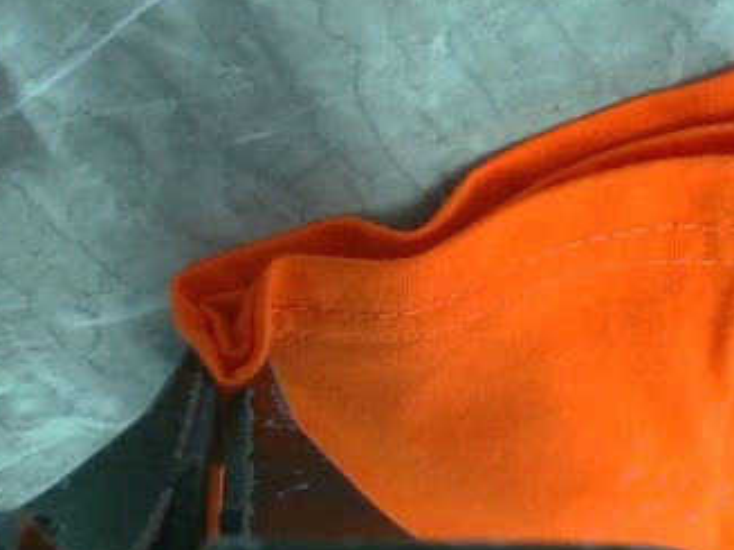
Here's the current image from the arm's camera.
Give an estimate of the distance between the spot at pixel (593, 104) and the spot at pixel (510, 378). (in centimetres) A rough figure will do. Number only. 5
Which object lies further away from the lens, the spot at pixel (21, 39) or the spot at pixel (510, 378)? spot at pixel (510, 378)
Which one is closer up, the spot at pixel (234, 521) or the spot at pixel (593, 104)? spot at pixel (234, 521)
distance from camera to the spot at pixel (3, 385)? (in centimetres) A rough figure will do. Number only. 14
